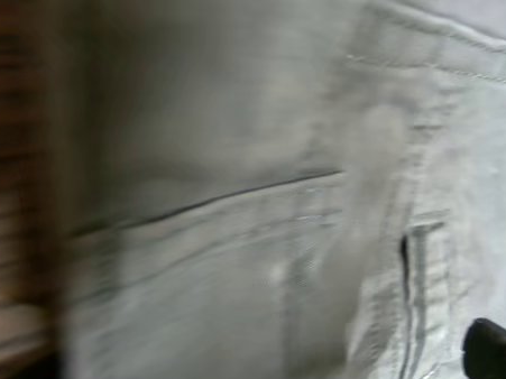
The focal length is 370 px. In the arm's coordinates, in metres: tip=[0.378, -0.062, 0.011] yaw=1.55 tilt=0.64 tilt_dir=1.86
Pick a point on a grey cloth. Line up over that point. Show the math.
Grey cloth: pixel (362, 172)
Going straight down, the gripper lands at: (262, 294)
Gap right in the picture ≈ 0.042 m
Gap up in the picture ≈ 0.034 m
Picture right, in the arm's axes = (cos(yaw), sin(yaw)) = (cos(1.55), sin(1.55)) = (0.021, 1.000)
Picture up, in the arm's axes = (-sin(yaw), cos(yaw)) = (-1.000, 0.021)
Move = gap right * picture right + gap up * picture up = 0.042 * (0.021, 1.000) + 0.034 * (-1.000, 0.021) = (-0.033, 0.043) m
New position = tip + move = (0.378, -0.062) + (-0.033, 0.043) = (0.345, -0.019) m
Distance to move = sqrt((-0.033)^2 + 0.043^2) = 0.054 m
Already lined up (within 0.02 m)? 0.054 >= 0.02, so no
